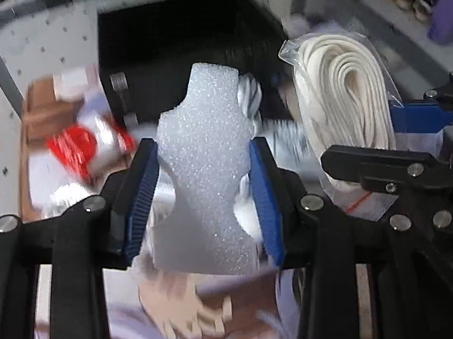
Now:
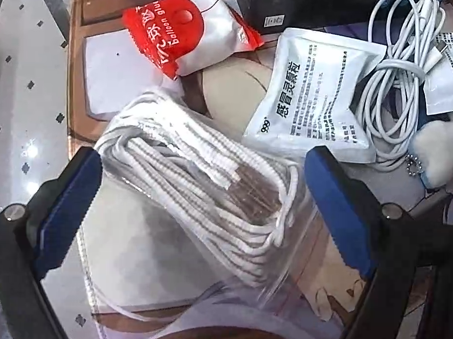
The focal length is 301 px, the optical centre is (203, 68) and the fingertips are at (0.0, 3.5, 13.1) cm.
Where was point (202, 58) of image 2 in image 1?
[102, 162]
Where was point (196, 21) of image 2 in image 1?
[91, 142]
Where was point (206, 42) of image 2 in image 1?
[101, 153]
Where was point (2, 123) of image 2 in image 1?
out of view
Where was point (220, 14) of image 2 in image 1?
[107, 135]
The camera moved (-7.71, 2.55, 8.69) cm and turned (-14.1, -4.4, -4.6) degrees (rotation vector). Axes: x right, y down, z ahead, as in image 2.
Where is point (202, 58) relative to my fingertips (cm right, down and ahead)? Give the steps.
Same point in image 1: (102, 162)
Lens distortion: too large to triangulate
Estimated depth ≈ 16.8 cm
Right of the camera = (x - centre x) × depth / focal length = (202 - 203) × 16.8 / 301 = -0.1 cm
Down from the camera = (y - centre y) × depth / focal length = (58 - 68) × 16.8 / 301 = -0.6 cm
Offset = (right, down, depth) - fingertips = (-0.1, -0.6, 16.8) - (0.0, 3.5, 13.1) = (-0.1, -4.1, 3.7) cm
Would the fingertips close on that exact spot? no
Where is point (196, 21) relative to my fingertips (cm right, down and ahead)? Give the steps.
Same point in image 1: (91, 142)
Lens distortion: too large to triangulate
Estimated depth ≈ 17.0 cm
Right of the camera = (x - centre x) × depth / focal length = (196 - 203) × 17.0 / 301 = -0.4 cm
Down from the camera = (y - centre y) × depth / focal length = (21 - 68) × 17.0 / 301 = -2.7 cm
Offset = (right, down, depth) - fingertips = (-0.4, -2.7, 17.0) - (0.0, 3.5, 13.1) = (-0.4, -6.2, 3.9) cm
Would the fingertips close on that exact spot? no
